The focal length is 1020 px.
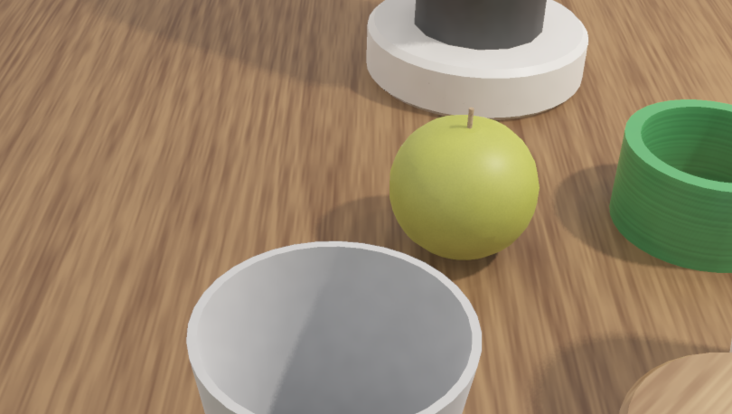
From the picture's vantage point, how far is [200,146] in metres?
0.593

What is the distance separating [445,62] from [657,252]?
0.178m

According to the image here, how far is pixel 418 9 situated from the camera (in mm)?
649

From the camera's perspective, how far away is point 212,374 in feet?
1.085

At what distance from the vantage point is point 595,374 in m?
0.447

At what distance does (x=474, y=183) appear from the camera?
46.8cm

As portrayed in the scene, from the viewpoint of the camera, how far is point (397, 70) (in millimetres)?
632

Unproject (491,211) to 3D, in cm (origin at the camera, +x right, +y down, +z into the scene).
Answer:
(5.8, 0.2, 47.2)

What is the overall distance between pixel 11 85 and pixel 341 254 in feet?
1.235

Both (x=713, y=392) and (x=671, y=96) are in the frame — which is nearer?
(x=713, y=392)

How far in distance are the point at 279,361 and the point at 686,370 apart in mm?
148

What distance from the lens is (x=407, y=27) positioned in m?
0.655

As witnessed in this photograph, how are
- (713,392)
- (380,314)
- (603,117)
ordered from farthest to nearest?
(603,117) → (380,314) → (713,392)

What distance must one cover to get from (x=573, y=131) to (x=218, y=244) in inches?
9.31

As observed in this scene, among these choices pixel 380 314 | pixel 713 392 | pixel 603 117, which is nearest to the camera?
pixel 713 392

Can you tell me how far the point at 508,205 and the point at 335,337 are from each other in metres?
0.139

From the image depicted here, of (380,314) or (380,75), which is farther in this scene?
(380,75)

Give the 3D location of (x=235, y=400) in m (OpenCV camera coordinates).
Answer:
(-0.045, 0.067, 0.352)

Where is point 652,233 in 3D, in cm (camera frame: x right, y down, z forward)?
(14.4, 1.3, 51.4)

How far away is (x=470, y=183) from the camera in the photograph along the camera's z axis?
0.468 metres

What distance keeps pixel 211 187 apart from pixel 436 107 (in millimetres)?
154

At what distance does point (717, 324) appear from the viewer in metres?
0.477

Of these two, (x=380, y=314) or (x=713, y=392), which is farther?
(x=380, y=314)
